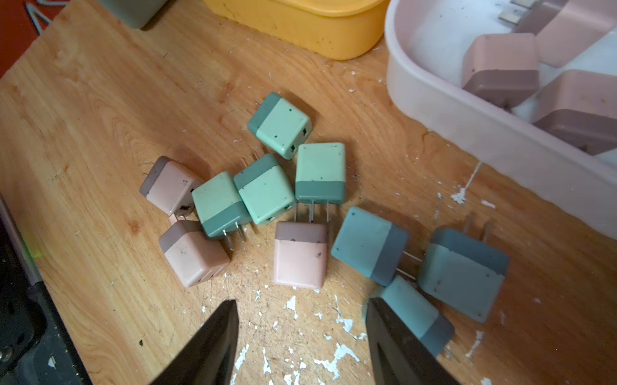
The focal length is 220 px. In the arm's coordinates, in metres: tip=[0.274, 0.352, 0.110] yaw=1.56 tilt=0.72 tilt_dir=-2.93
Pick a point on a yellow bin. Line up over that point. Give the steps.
Yellow bin: pixel (337, 28)
Spot straight below the gripper: (320, 283)
Error right in the picture ≈ 0.018 m
Error up in the picture ≈ 0.182 m
Picture right, in the arm's axes = (cos(yaw), sin(yaw)) = (cos(1.56), sin(1.56)) = (0.011, 1.000)
Picture up, in the arm's axes = (-sin(yaw), cos(yaw)) = (-1.000, 0.011)
Move = error right × picture right + error up × picture up = 0.018 × (0.011, 1.000) + 0.182 × (-1.000, 0.011) = (-0.182, 0.020) m
Target = tip + move = (0.274, 0.352) + (-0.182, 0.020) = (0.092, 0.372) m
Length of the move = √((-0.182)² + 0.020²) = 0.183 m
Lined up to begin with (within 0.02 m)? 0.183 ≥ 0.02, so no
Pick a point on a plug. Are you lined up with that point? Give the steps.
Plug: pixel (279, 124)
Spot straight below the gripper: (320, 283)
Error right in the picture ≈ -0.034 m
Error up in the picture ≈ 0.122 m
Picture right, in the arm's axes = (cos(yaw), sin(yaw)) = (cos(1.56), sin(1.56)) = (0.011, 1.000)
Picture up, in the arm's axes = (-sin(yaw), cos(yaw)) = (-1.000, 0.011)
Move = error right × picture right + error up × picture up = -0.034 × (0.011, 1.000) + 0.122 × (-1.000, 0.011) = (-0.122, -0.033) m
Target = tip + move = (0.274, 0.352) + (-0.122, -0.033) = (0.152, 0.319) m
Length of the move = √((-0.122)² + (-0.033)²) = 0.126 m
Lined up (within 0.02 m)? 0.126 ≥ 0.02, so no
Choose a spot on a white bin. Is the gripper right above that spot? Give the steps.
White bin: pixel (431, 28)
Spot straight below the gripper: (320, 283)
Error right in the picture ≈ 0.105 m
Error up in the picture ≈ 0.211 m
Picture right, in the arm's axes = (cos(yaw), sin(yaw)) = (cos(1.56), sin(1.56)) = (0.011, 1.000)
Picture up, in the arm's axes = (-sin(yaw), cos(yaw)) = (-1.000, 0.011)
Move = error right × picture right + error up × picture up = 0.105 × (0.011, 1.000) + 0.211 × (-1.000, 0.011) = (-0.210, 0.107) m
Target = tip + move = (0.274, 0.352) + (-0.210, 0.107) = (0.064, 0.459) m
Length of the move = √((-0.210)² + 0.107²) = 0.236 m
Lined up (within 0.02 m)? 0.236 ≥ 0.02, so no
